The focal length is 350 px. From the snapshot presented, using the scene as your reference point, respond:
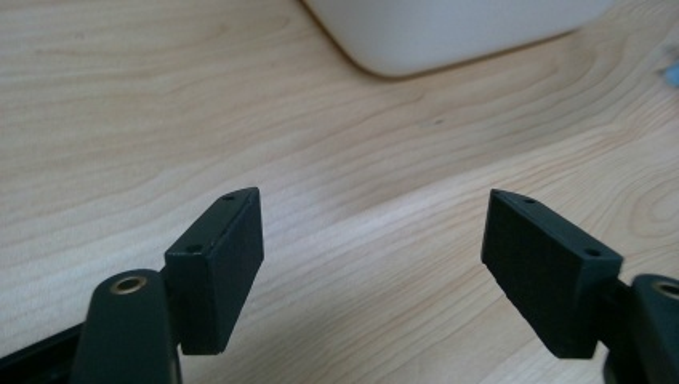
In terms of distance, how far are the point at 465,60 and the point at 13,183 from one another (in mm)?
248

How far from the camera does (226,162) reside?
16.6 centimetres

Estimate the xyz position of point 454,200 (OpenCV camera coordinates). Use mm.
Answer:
(59, 4, 181)

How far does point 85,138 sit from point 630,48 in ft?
1.339

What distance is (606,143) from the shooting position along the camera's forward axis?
22.7cm

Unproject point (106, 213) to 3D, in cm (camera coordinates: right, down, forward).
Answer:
(-9.7, 0.9, 14.3)

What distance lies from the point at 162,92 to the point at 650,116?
32.9 cm

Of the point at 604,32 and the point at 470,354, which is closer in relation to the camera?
the point at 470,354

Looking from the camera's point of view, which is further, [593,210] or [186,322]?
[593,210]

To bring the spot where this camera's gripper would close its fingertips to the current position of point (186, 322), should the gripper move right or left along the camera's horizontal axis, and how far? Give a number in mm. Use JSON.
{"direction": "left", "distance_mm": 39}

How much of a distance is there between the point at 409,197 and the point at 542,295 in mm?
106

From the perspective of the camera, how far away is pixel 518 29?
22.9 cm

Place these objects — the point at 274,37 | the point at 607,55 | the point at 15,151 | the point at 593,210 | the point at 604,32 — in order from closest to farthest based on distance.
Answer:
the point at 15,151
the point at 593,210
the point at 274,37
the point at 607,55
the point at 604,32

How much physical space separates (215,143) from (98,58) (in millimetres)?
82

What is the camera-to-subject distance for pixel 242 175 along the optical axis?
165 mm

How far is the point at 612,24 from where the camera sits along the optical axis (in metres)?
0.318

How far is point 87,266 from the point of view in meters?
0.132

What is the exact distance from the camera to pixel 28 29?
0.183m

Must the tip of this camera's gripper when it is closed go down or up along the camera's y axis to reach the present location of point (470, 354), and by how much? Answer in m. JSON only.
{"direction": "down", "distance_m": 0.059}

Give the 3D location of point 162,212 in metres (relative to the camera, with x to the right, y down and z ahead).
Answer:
(-0.076, 0.008, 0.148)

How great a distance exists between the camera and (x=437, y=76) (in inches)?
9.06

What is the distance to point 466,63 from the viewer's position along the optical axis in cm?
24.4

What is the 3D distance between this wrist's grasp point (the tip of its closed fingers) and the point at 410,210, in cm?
6.5

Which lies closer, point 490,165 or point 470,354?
point 470,354

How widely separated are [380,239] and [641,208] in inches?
6.43

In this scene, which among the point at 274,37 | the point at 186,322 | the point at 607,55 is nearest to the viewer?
the point at 186,322

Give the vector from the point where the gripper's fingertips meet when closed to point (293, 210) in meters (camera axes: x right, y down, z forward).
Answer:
(-0.031, 0.001, 0.047)
